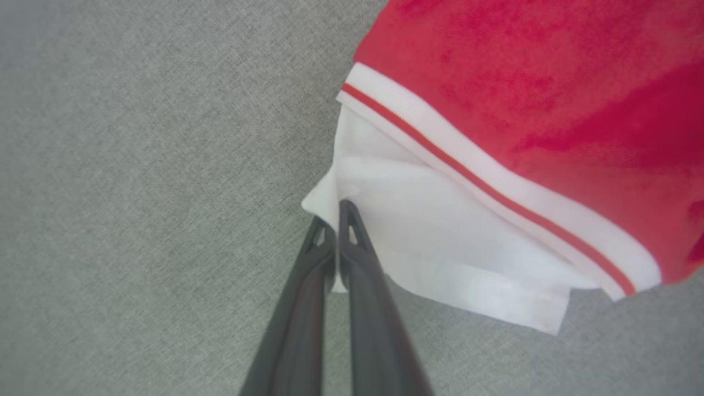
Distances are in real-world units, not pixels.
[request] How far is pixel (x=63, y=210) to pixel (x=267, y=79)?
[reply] 0.131 m
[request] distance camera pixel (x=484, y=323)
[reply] 0.120 m
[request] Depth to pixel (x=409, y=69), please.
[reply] 0.108 m
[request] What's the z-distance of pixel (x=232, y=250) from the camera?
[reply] 0.127 m
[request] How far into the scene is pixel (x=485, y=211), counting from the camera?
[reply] 0.108 m
